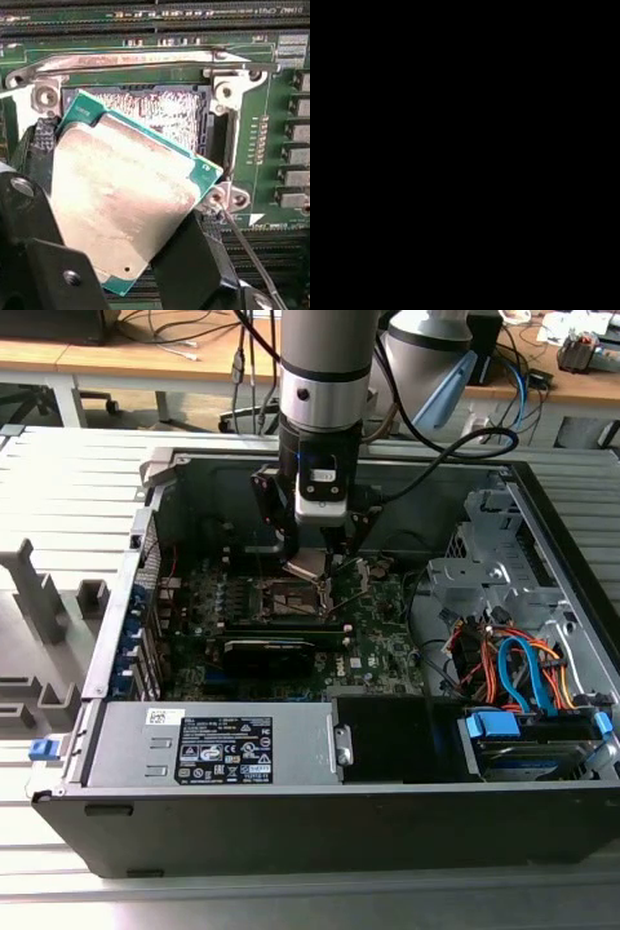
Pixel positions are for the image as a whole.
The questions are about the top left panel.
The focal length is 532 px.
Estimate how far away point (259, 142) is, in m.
0.22
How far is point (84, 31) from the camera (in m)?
0.20
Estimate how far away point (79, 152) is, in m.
0.14
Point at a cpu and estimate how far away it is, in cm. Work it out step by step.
Pixel: (123, 202)
Edges: (52, 166), (173, 233)
Span in the image = √((173 - 52)² + (233 - 166)²) = 138 px
True span ≈ 4.0 cm
Distance = focal length · true span / span in the image = 532 · 4.0 / 138 = 15.4 cm
